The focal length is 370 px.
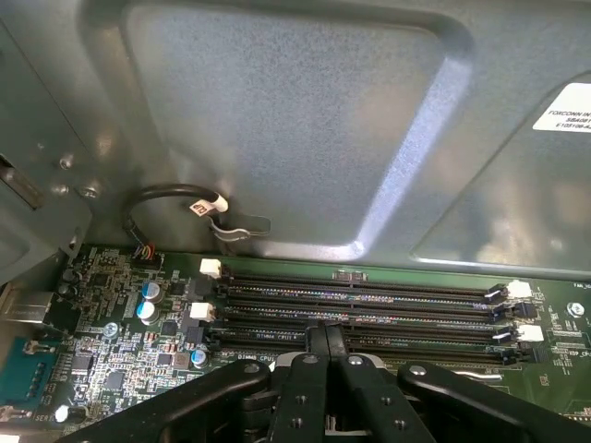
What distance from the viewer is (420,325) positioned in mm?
175

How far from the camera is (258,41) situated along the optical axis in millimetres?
87

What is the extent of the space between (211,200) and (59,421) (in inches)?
4.10

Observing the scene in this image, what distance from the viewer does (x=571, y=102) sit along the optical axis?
0.309ft

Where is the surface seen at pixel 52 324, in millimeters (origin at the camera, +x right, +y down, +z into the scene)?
(-99, 40, 147)

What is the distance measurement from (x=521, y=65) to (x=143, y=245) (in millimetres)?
155

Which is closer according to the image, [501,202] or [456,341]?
[501,202]

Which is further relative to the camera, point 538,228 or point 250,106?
point 538,228

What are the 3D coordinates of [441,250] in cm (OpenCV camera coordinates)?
(7.0, 1.2, 17.4)

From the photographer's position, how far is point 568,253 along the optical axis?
172mm

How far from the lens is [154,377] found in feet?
0.515

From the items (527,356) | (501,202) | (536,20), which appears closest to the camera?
(536,20)

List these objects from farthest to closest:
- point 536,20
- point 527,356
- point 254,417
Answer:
1. point 527,356
2. point 254,417
3. point 536,20

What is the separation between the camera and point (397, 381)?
101 millimetres

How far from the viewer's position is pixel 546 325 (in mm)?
182

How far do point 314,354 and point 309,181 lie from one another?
6.2 centimetres

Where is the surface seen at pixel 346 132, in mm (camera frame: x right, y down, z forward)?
(16, -29, 113)

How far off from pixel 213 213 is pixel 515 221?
0.412 ft

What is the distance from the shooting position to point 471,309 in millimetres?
180

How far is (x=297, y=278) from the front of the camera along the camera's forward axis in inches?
7.18

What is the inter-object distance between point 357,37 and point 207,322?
12.4cm

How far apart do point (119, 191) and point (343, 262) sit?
0.109m
